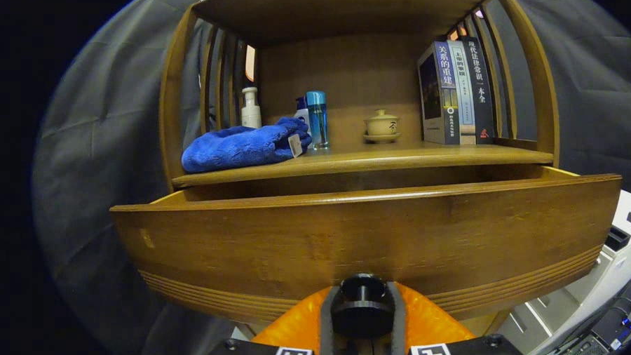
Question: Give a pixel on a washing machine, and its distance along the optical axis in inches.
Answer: No washing machine in this image

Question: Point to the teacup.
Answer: (x=382, y=126)

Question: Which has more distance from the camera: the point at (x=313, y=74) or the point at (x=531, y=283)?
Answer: The point at (x=313, y=74)

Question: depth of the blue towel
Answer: About 11 inches

